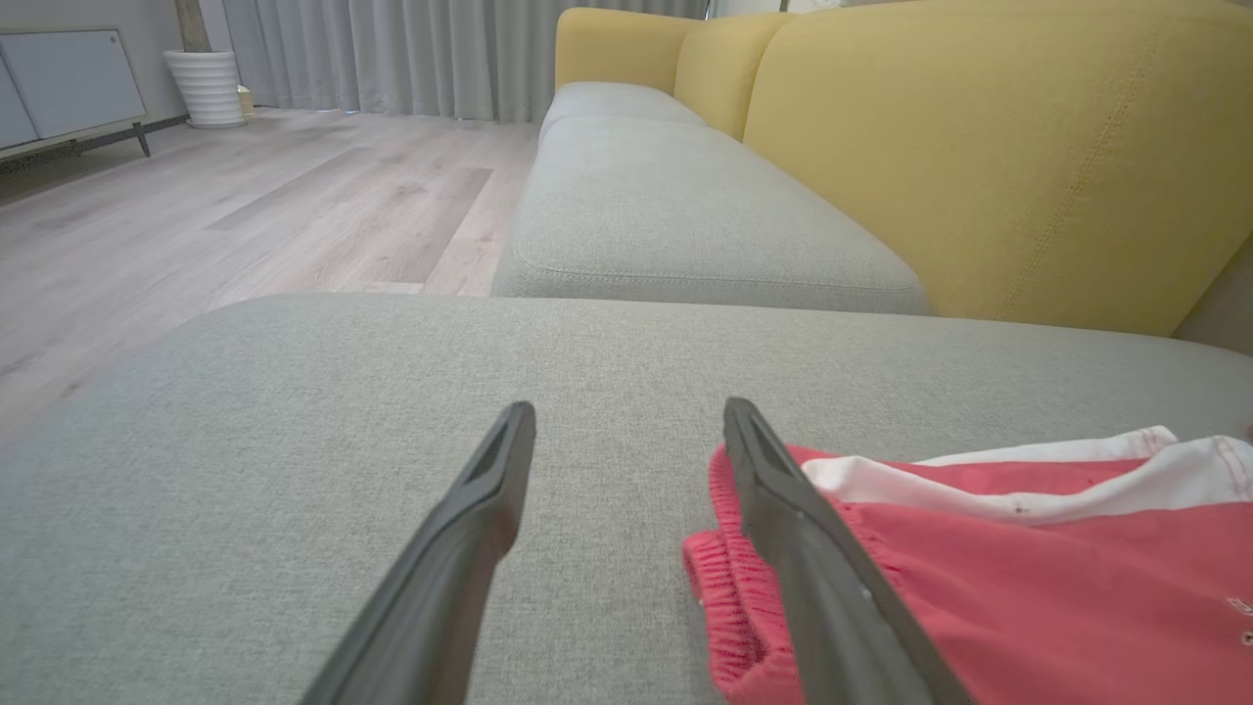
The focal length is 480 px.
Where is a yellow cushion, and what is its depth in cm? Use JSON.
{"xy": [1020, 130], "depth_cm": 53.7}
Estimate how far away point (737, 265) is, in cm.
57.1
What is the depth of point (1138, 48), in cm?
43.6
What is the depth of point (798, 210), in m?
0.727
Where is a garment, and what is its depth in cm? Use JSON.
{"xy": [1077, 595], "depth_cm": 16.8}
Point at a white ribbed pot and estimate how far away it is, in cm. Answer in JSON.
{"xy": [202, 70], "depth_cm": 237.7}
